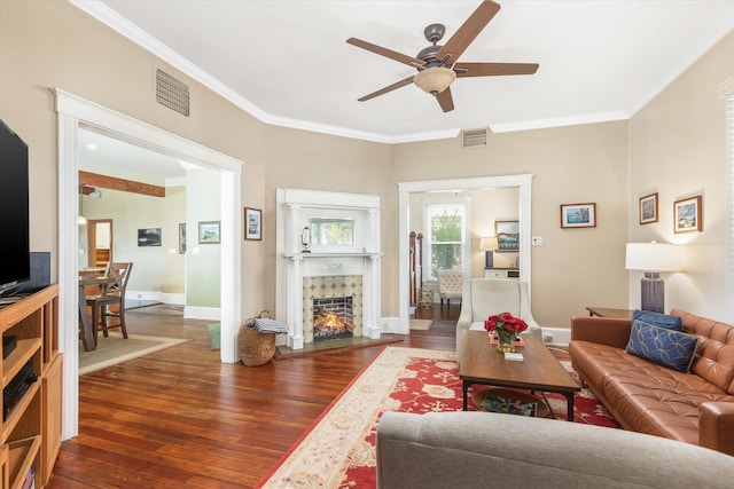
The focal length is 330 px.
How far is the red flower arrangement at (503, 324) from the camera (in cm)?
247.3
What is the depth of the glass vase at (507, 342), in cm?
247.9
